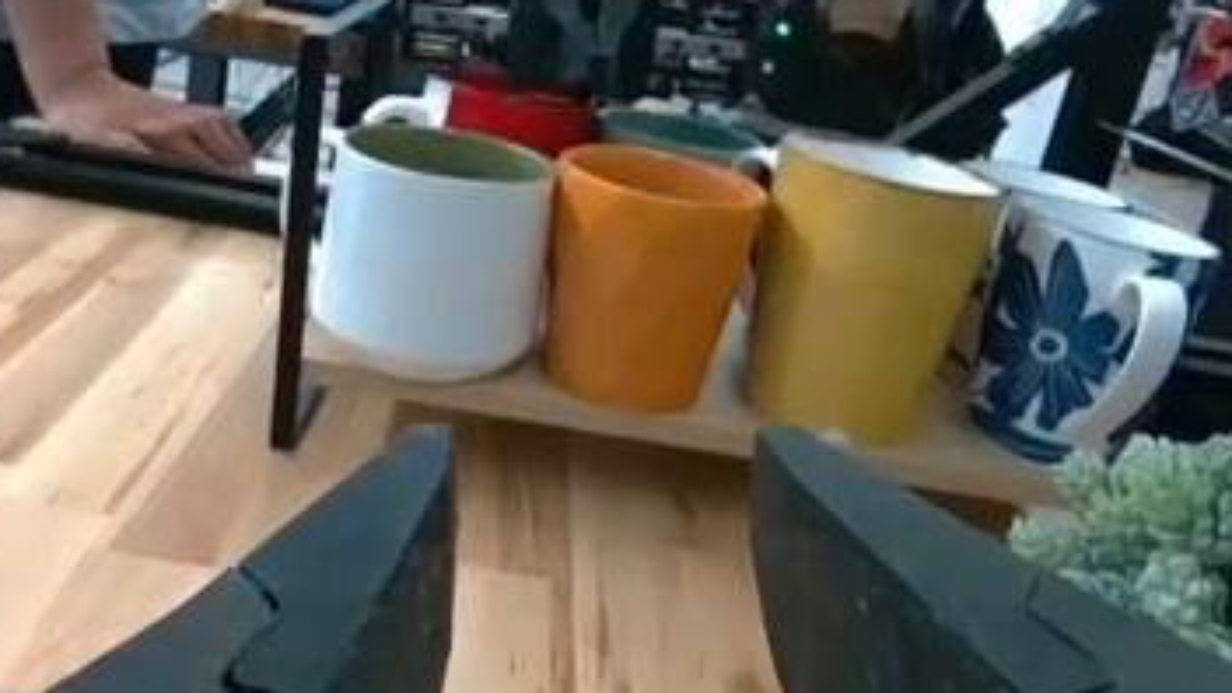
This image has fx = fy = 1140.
Input: If the items were listed from top to bottom as they appear in the image, would the red mug at x=526, y=117 come after the flowered mug at x=1104, y=274?
Output: No
Input: If you sort the orange mug at x=659, y=215 and the flowered mug at x=1104, y=274 by x ascending, which is at index 0, the flowered mug at x=1104, y=274 or the orange mug at x=659, y=215?
Output: The orange mug
Input: Splitting the picture with one vertical line so the flowered mug at x=1104, y=274 and the red mug at x=526, y=117 land on different sides, which side gets the flowered mug at x=1104, y=274: left or right?
Output: Right
Input: Compared with the orange mug at x=659, y=215, which side edge of the frame is the yellow mug at x=876, y=218 farther from, right or left?
Output: Left
Input: In which direction, left or right, would the yellow mug at x=876, y=218 travel across the frame if it were brought toward the middle?
Output: Left
